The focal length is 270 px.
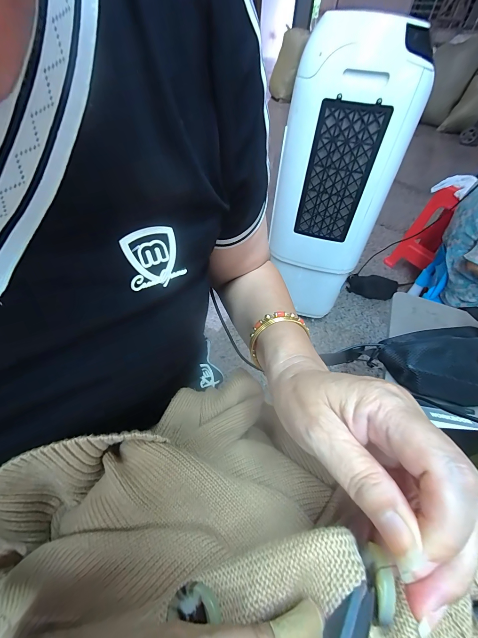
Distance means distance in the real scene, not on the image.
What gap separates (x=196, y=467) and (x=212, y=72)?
24.8 cm

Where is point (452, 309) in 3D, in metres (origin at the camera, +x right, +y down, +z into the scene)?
(0.508, -0.023, 0.636)

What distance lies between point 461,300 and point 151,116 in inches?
48.80

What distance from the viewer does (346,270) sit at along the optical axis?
41.17 inches

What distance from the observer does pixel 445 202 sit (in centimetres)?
133.2

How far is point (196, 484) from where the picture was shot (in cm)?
18.3

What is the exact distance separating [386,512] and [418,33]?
0.94 m

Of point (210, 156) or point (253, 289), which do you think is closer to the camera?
point (210, 156)

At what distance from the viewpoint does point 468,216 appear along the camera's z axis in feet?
2.97

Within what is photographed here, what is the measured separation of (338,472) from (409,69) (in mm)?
894

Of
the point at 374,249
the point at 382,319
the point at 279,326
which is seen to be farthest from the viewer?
the point at 374,249

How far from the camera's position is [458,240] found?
95.6cm

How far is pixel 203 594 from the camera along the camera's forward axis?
0.409 feet

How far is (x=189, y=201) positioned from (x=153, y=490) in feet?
0.65

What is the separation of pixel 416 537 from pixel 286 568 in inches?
2.20

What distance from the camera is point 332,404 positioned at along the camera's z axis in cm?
14.5

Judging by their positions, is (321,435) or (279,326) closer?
(321,435)

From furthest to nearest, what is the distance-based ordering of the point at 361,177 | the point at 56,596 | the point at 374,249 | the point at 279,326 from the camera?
the point at 374,249 → the point at 361,177 → the point at 279,326 → the point at 56,596

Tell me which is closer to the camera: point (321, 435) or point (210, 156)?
point (321, 435)

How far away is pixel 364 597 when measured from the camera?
0.356 ft

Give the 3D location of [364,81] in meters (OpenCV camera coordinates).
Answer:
(0.313, -0.592, 0.669)

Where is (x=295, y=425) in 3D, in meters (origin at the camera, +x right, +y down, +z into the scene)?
(0.032, 0.061, 0.154)

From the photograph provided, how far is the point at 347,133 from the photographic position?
0.73 meters
